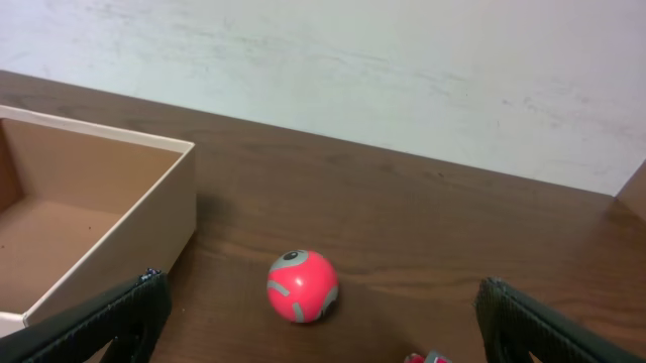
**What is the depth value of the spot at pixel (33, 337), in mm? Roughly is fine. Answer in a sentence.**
In this image, the depth of the spot at pixel (33, 337) is roughly 59 mm.

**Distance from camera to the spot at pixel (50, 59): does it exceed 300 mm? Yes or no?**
Yes

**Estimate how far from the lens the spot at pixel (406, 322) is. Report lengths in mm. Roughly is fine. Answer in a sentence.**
The camera sees the spot at pixel (406, 322) at a depth of 295 mm.

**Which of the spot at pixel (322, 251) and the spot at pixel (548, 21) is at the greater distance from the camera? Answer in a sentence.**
Of the two, the spot at pixel (322, 251) and the spot at pixel (548, 21), the farther is the spot at pixel (548, 21).

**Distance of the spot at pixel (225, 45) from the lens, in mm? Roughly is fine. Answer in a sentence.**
From where the picture was taken, the spot at pixel (225, 45) is about 552 mm away.

